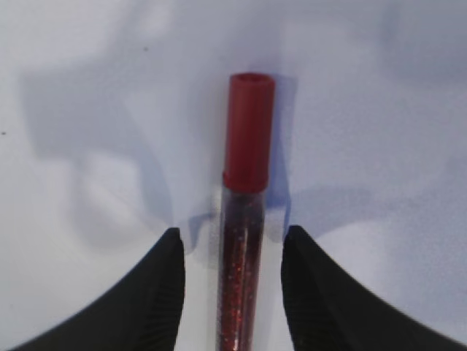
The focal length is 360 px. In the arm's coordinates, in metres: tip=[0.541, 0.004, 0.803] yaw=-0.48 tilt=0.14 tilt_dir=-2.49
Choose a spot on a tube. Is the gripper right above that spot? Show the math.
Tube: pixel (242, 249)
Spot straight below the gripper: (231, 237)
Gap right in the picture: about 0.004 m
Gap up in the picture: about 0.000 m
Picture right, in the arm's axes = (cos(yaw), sin(yaw)) = (cos(-0.48), sin(-0.48)) = (0.887, -0.462)
Picture up, in the arm's axes = (-sin(yaw), cos(yaw)) = (0.462, 0.887)
Move = gap right * picture right + gap up * picture up = 0.004 * (0.887, -0.462) + 0.000 * (0.462, 0.887) = (0.004, -0.002) m
Target = tip + move = (0.541, 0.004) + (0.004, -0.002) = (0.545, 0.002) m
Distance to move = sqrt(0.004^2 + (-0.002)^2) = 0.004 m
Lined up (within 0.02 m)? 0.004 < 0.02, so yes
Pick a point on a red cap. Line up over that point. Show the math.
Red cap: pixel (248, 131)
Spot straight below the gripper: (231, 237)
Gap right in the picture: about 0.004 m
Gap up in the picture: about 0.040 m
Picture right, in the arm's axes = (cos(yaw), sin(yaw)) = (cos(-0.48), sin(-0.48)) = (0.887, -0.462)
Picture up, in the arm's axes = (-sin(yaw), cos(yaw)) = (0.462, 0.887)
Move = gap right * picture right + gap up * picture up = 0.004 * (0.887, -0.462) + 0.040 * (0.462, 0.887) = (0.022, 0.034) m
Target = tip + move = (0.541, 0.004) + (0.022, 0.034) = (0.563, 0.038) m
Distance to move = sqrt(0.022^2 + 0.034^2) = 0.040 m
Lined up before moving (within 0.02 m)? 0.040 >= 0.02, so no
